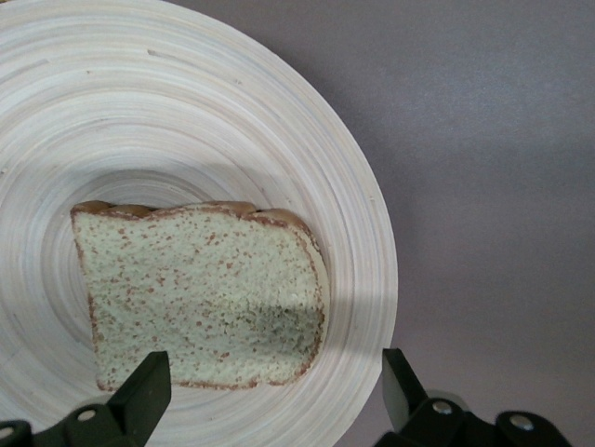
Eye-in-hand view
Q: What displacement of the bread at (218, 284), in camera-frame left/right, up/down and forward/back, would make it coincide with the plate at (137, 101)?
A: left by 3.7cm, up by 9.8cm and back by 2.1cm
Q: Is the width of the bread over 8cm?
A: yes
